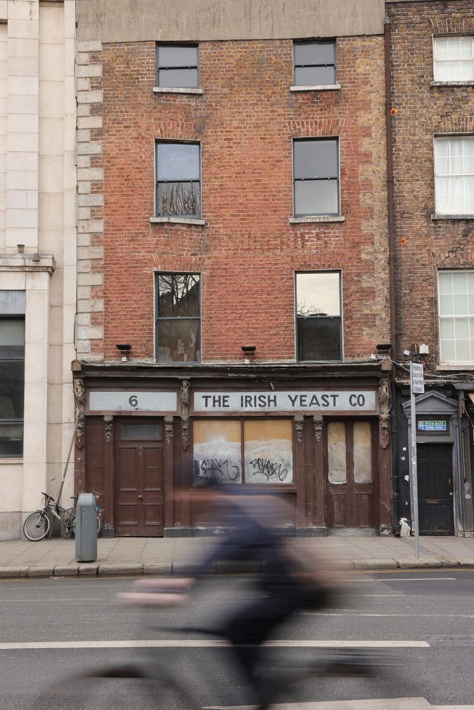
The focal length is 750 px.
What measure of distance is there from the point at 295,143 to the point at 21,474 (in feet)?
34.7

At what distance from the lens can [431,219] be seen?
1855cm

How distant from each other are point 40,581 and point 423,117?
14.0m

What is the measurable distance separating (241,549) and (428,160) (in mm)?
15594

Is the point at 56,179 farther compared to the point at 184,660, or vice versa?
the point at 56,179

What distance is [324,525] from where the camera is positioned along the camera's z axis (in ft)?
58.2

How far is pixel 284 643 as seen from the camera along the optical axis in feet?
24.9

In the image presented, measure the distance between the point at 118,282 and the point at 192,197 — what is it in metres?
2.88

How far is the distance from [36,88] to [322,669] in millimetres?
16997

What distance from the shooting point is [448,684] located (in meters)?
6.53

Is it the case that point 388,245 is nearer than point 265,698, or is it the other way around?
point 265,698

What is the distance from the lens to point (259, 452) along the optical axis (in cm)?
1806

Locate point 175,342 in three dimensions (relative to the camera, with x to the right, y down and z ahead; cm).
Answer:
(-151, -31, 1846)

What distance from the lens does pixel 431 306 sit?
724 inches

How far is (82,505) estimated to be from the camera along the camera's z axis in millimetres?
13805

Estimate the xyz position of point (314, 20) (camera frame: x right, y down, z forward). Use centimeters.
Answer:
(196, -844, 1890)

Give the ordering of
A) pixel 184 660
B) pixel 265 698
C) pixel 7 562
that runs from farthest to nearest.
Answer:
pixel 7 562, pixel 184 660, pixel 265 698

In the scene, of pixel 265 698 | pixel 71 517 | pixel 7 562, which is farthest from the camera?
pixel 71 517

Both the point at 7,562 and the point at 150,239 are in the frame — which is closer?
the point at 7,562

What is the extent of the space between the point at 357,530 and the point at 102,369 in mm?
7175

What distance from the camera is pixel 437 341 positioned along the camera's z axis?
722 inches

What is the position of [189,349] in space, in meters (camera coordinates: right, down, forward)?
(-1.16, -0.14, 18.45)

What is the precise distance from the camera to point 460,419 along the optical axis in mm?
17968
